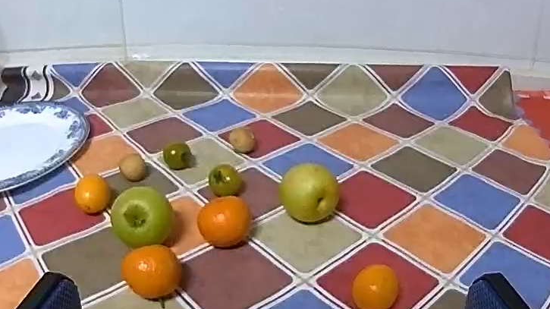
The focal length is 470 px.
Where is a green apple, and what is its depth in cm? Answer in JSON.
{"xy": [310, 187], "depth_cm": 36.5}
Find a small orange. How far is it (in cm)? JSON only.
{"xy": [226, 218], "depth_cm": 34.5}
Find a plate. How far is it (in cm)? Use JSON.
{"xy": [7, 146], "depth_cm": 48.6}
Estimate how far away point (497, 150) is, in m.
0.487
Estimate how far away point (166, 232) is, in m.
0.342
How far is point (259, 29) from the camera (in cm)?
60.6
